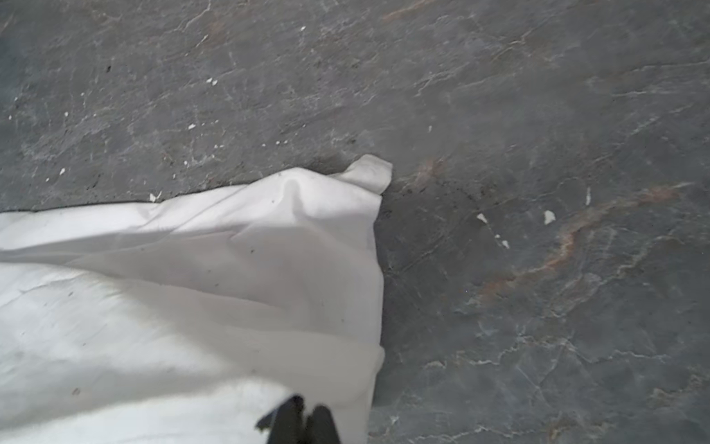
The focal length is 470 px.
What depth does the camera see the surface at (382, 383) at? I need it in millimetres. 337 mm.
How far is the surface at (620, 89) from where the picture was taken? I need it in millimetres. 400 mm.
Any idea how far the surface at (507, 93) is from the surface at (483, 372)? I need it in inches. 8.5 in.
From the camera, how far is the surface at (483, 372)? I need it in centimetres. 33.3 cm.
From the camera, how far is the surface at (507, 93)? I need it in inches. 16.2 in.
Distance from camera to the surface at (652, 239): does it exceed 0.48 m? No.
